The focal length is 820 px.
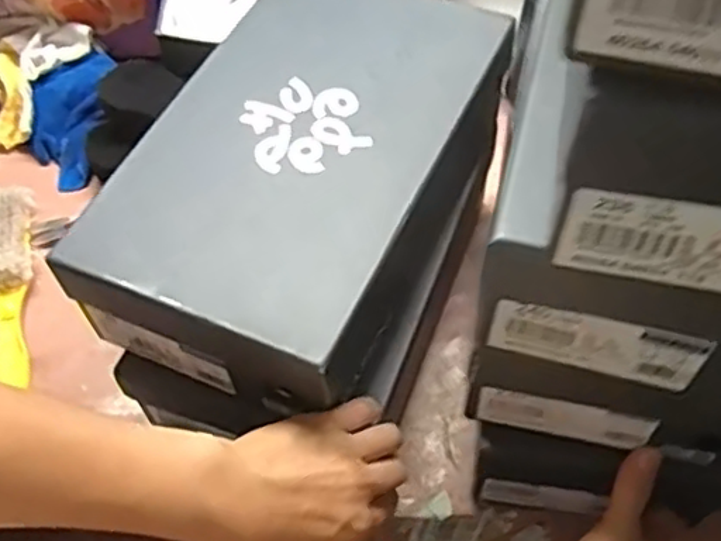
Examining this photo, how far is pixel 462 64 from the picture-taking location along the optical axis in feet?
1.775

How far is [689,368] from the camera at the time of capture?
38.9cm

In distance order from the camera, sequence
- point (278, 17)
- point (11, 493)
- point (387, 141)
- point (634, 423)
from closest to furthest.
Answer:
point (11, 493) → point (634, 423) → point (387, 141) → point (278, 17)

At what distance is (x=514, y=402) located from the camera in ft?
1.554

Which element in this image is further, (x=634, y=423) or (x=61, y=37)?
(x=61, y=37)

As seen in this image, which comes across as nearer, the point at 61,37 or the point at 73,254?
the point at 73,254

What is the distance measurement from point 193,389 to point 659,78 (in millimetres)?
364

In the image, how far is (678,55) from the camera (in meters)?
0.257

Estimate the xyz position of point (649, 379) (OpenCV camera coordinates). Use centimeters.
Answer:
(14.6, 5.5, 40.8)

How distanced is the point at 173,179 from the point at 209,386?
130 millimetres

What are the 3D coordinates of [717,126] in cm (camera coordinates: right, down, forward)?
(11.9, -4.8, 27.2)

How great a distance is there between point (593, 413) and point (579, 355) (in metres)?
0.071

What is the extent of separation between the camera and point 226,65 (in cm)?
55.5

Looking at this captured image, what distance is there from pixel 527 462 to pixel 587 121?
286mm

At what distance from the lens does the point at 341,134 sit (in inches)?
20.20

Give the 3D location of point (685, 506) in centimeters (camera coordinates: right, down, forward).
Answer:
(21.3, 15.5, 52.6)

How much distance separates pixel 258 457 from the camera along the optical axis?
0.428m

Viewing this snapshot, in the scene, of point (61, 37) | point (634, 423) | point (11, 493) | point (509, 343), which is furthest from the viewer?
point (61, 37)

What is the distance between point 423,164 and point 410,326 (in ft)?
0.363

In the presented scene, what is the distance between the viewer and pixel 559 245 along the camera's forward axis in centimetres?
32.7

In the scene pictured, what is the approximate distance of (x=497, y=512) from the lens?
0.569 meters

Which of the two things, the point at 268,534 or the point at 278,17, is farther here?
the point at 278,17

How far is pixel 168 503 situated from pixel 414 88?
0.300m
